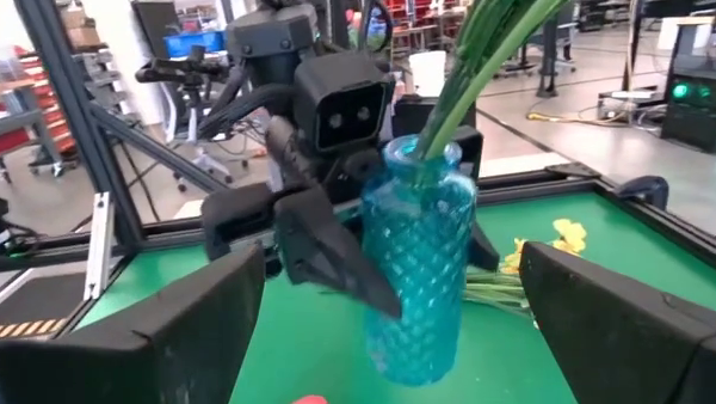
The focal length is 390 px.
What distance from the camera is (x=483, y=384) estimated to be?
12.74 inches

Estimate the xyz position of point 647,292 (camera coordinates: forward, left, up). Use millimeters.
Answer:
(74, -55, -17)

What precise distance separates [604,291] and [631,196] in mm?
568

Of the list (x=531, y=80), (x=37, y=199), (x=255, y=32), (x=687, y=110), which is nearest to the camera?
(x=255, y=32)

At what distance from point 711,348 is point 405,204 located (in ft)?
0.381

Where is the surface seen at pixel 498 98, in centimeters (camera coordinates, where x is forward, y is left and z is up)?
(460.2, -166.1, 122.8)

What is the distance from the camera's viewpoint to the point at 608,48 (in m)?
5.262

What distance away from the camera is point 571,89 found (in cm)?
431.4

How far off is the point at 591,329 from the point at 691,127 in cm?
354.4

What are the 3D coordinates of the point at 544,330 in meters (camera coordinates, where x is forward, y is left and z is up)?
(0.097, -0.046, -0.032)

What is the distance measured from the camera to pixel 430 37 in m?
5.231

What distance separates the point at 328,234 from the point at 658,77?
4.811 m

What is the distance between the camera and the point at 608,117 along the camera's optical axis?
3423 mm

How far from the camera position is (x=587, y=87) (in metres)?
4.257

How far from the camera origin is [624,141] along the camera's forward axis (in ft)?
9.717

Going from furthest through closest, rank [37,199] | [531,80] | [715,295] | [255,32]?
[531,80] → [37,199] → [715,295] → [255,32]

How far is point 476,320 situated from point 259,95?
0.979ft

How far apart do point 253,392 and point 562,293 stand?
1.069ft

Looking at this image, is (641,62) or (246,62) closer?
(246,62)

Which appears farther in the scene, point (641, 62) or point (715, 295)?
point (641, 62)

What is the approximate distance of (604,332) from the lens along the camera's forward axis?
77mm

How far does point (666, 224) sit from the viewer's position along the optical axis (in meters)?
0.471

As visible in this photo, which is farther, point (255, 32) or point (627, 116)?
point (627, 116)
